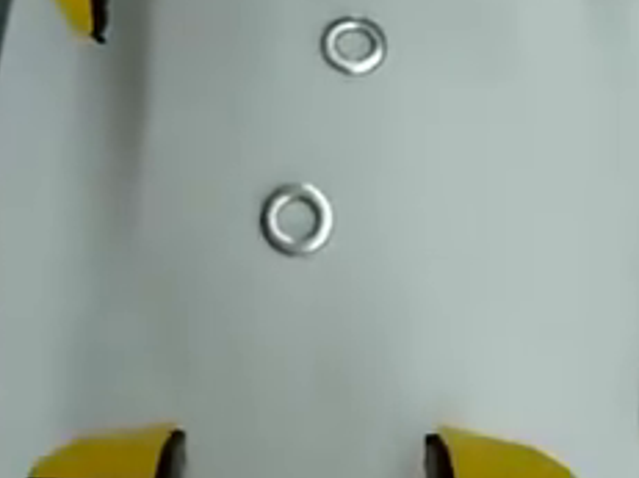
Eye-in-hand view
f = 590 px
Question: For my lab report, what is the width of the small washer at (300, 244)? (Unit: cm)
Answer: 1.9 centimeters.

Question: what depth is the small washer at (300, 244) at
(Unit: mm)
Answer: 156 millimeters.

